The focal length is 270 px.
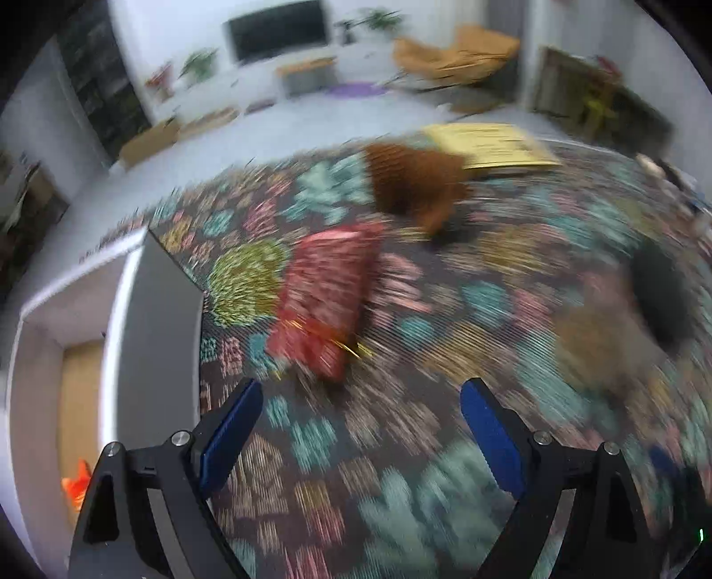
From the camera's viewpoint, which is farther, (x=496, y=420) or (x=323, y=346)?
(x=323, y=346)

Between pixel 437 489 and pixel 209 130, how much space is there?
2.484m

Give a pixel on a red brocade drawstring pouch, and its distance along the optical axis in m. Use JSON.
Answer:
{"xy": [327, 300], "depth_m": 0.190}

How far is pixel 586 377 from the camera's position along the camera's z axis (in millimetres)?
189

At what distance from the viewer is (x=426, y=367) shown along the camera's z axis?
0.213 m

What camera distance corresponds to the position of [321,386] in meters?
0.211

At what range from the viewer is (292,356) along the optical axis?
0.591ft

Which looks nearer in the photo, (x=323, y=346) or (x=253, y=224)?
(x=323, y=346)

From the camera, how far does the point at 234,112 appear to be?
64.77 inches

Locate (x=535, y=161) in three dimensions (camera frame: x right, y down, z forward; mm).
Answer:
(273, -224, 318)

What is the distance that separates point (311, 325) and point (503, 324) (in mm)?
168

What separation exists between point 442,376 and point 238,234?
0.270 metres

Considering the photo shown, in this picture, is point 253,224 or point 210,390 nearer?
point 210,390

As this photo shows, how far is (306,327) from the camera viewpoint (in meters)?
0.184

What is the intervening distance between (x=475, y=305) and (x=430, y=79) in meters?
1.718

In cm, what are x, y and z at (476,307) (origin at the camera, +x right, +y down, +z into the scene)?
(10.6, 0.1, 23.4)

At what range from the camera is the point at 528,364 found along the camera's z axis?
0.204m

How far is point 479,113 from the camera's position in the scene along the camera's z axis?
1401 millimetres
